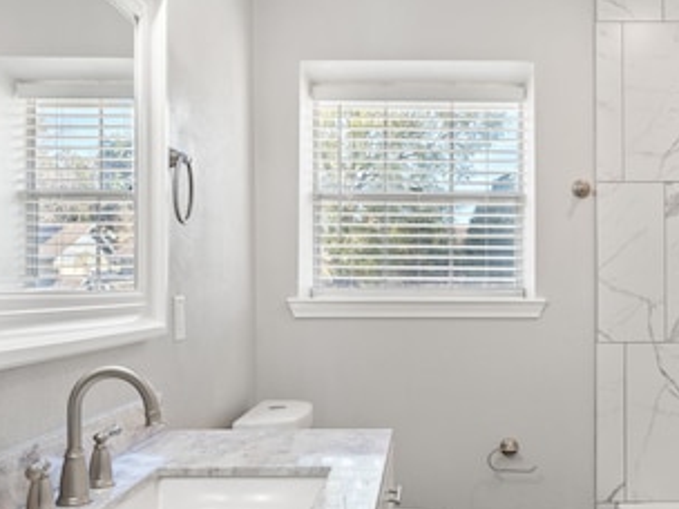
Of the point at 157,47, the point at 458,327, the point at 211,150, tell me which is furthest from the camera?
the point at 458,327

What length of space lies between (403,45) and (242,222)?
91cm

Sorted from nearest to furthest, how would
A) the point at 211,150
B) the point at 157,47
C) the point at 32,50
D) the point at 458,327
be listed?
the point at 32,50 < the point at 157,47 < the point at 211,150 < the point at 458,327

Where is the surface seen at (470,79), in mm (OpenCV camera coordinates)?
(524, -689, 2870)

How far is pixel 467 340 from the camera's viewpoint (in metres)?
2.73

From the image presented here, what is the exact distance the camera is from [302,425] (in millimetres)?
2473

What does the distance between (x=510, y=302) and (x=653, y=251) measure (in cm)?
58

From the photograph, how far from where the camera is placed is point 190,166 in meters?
2.05

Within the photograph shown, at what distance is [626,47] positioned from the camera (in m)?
2.69

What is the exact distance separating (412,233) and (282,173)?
545mm

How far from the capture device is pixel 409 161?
9.42 ft

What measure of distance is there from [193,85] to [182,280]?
55 cm

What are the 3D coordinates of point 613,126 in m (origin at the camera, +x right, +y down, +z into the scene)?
(1.04, -0.49, 2.68)

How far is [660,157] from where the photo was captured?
105 inches

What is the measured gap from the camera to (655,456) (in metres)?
2.61

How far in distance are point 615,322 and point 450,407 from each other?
707mm

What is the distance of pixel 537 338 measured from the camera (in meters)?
2.69

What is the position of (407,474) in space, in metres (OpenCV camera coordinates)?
(0.26, 0.84, 2.73)

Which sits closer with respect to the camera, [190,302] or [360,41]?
[190,302]

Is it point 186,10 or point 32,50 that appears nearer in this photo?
point 32,50

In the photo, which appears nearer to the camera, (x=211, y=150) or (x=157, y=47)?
(x=157, y=47)

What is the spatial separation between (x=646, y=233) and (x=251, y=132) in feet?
5.07

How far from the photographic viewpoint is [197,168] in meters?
2.18
